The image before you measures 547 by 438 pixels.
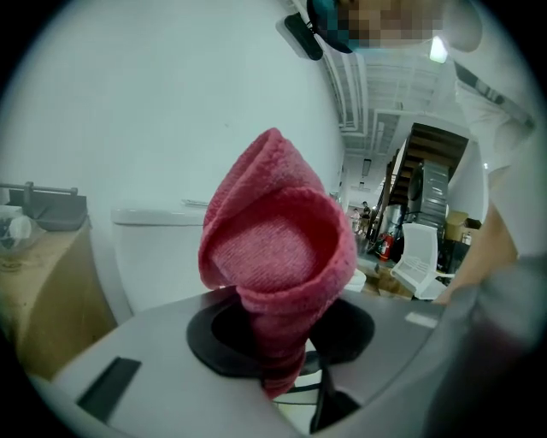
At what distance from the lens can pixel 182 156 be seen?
0.366 m

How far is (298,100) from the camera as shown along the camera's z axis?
0.853 meters

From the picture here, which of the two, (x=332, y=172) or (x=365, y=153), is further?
(x=365, y=153)

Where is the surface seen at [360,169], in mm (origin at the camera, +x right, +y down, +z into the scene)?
(3088, -1745, 3994)

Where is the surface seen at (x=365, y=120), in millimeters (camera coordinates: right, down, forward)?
(1656, -1789, 1721)

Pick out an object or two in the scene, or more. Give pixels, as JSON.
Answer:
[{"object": "cloth", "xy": [278, 249]}]

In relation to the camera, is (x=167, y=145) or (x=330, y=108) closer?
(x=167, y=145)

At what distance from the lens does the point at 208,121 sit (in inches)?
15.65

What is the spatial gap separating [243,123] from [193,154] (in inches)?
11.61

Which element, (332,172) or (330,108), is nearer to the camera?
(330,108)

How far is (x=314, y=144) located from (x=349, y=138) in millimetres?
2239

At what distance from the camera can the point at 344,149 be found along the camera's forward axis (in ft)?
10.253

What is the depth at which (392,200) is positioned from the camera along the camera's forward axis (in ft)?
9.354

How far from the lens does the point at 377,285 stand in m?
1.343

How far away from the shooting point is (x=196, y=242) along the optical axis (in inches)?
10.21

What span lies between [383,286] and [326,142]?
2.133 metres

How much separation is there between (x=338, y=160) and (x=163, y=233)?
3.090m

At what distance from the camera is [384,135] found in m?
2.044
